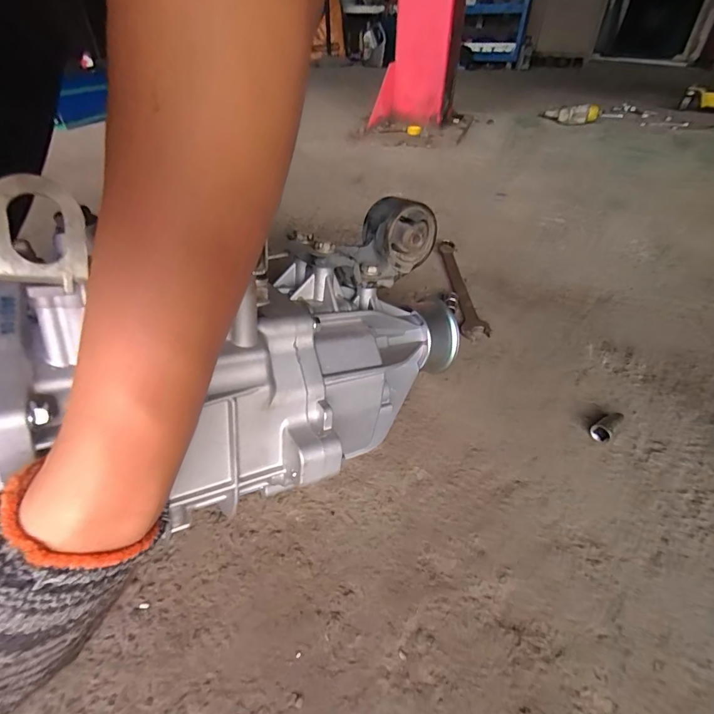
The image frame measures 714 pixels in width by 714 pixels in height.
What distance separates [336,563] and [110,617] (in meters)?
0.17

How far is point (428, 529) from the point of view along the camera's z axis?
1.167ft

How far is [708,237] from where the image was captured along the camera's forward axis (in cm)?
81.3

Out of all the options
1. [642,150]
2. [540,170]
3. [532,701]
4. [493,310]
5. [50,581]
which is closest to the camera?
[50,581]

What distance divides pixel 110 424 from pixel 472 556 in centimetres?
30.4

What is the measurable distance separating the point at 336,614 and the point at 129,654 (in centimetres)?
15.0

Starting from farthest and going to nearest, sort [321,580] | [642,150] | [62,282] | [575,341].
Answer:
[642,150] > [575,341] > [321,580] > [62,282]

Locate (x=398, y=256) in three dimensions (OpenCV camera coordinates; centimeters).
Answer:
(4.0, -9.7, 39.0)

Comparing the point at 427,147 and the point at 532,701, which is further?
the point at 427,147

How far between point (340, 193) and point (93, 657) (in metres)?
0.94

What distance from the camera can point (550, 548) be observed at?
0.34 m

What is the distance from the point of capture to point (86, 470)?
0.473 feet

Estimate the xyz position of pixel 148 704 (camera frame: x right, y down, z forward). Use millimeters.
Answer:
(-138, 231, 267)

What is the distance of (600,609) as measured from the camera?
1.008 feet

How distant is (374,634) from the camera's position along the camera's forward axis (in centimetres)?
29.6

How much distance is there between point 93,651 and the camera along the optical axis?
0.29 meters

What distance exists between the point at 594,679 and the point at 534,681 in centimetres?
4.1

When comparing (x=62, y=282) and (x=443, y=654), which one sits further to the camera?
(x=443, y=654)

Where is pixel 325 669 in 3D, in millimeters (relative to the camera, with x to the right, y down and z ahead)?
(-22, 218, 280)

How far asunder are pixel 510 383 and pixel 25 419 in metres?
0.46

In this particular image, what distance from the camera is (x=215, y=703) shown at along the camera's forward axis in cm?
26.8

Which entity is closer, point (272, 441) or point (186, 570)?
point (272, 441)

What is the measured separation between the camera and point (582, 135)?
1434 mm
